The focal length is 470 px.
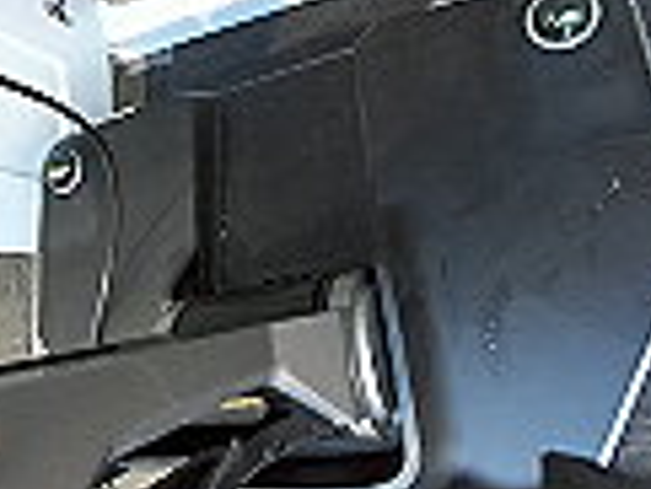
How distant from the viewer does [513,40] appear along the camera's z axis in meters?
0.417

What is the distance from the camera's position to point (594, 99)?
0.387 meters

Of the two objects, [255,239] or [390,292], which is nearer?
[390,292]

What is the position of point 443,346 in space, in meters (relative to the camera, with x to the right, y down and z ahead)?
(0.098, 0.085, 0.392)

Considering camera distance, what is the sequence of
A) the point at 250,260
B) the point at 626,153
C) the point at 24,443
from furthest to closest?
the point at 250,260
the point at 626,153
the point at 24,443

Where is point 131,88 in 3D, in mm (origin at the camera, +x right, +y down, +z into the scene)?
(-347, -279, 828)

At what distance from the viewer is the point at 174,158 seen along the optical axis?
1.714 feet

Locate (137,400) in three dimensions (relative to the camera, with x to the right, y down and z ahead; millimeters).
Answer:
(-63, 52, 155)

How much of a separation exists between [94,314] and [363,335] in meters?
0.343

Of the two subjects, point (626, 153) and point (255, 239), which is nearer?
point (626, 153)

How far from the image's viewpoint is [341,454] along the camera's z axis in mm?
440

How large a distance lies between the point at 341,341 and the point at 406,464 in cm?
12.6

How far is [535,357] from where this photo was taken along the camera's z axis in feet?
1.210

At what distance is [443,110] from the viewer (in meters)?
0.430

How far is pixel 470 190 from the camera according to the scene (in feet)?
1.341

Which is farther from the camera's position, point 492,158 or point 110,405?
point 492,158

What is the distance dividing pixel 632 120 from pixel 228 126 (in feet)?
1.323

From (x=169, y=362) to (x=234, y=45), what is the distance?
0.712 metres

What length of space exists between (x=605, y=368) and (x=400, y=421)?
0.539 ft

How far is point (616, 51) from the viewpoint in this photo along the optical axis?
15.24 inches

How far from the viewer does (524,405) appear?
0.365 m

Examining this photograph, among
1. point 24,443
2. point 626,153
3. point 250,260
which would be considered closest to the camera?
point 24,443

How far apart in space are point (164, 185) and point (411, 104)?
11.04 inches
